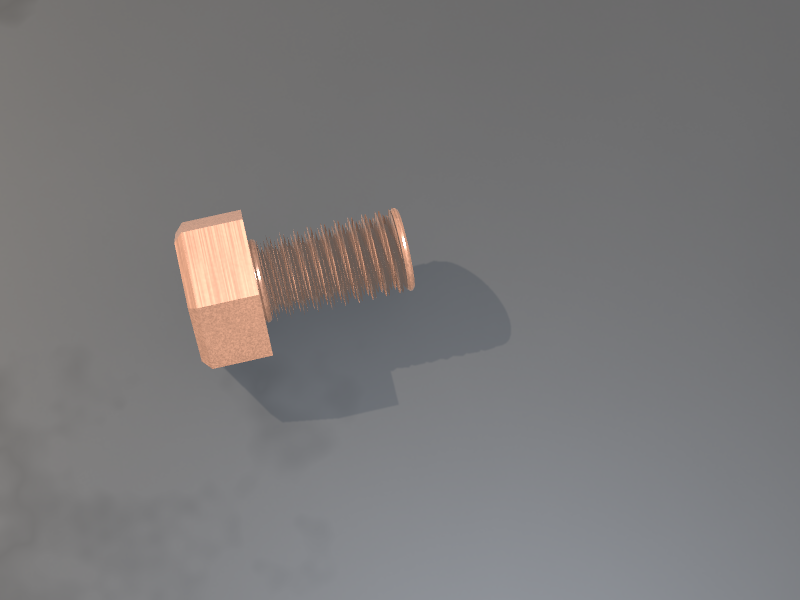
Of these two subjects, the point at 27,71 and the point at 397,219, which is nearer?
the point at 397,219

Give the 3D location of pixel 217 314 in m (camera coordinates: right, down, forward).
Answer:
(-0.039, 0.003, 0.385)

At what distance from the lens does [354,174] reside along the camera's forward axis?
1.402 ft

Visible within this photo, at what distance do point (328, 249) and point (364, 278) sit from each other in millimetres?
10

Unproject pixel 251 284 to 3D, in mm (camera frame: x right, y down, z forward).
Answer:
(-32, -3, 385)

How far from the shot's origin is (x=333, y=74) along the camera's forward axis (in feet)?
1.432

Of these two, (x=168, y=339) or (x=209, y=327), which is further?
(x=168, y=339)

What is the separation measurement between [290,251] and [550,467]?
0.250ft

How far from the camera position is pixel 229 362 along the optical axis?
39.5 centimetres

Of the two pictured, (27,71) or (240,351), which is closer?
(240,351)

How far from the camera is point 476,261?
0.420 m

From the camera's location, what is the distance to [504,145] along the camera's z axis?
430 mm

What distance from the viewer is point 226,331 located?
15.31 inches

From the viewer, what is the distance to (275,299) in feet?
1.305

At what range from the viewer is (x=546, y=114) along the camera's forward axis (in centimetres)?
43.3

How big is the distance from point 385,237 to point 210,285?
0.041 metres

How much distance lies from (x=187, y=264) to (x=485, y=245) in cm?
7.5
